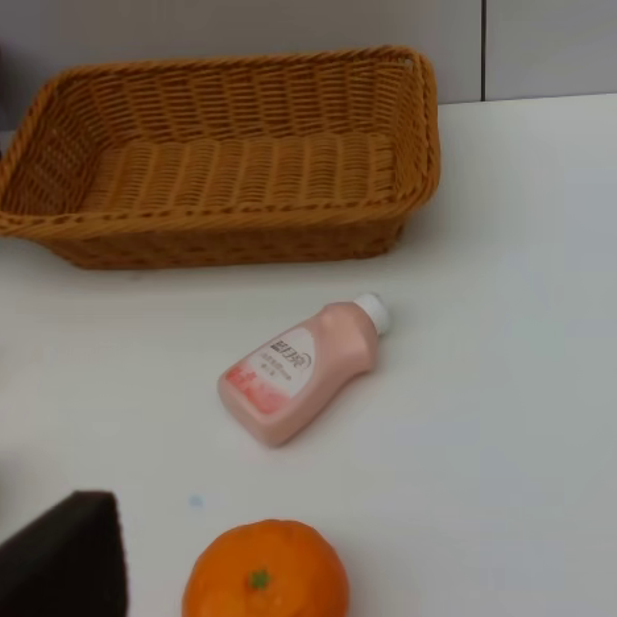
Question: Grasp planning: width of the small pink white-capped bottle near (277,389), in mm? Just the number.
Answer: 48

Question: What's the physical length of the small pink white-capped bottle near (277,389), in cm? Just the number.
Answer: 11.3

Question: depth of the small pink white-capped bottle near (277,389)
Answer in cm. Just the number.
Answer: 44.6

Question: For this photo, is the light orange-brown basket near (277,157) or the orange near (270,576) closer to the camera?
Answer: orange

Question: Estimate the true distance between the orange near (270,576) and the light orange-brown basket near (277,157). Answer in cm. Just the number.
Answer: 37.9

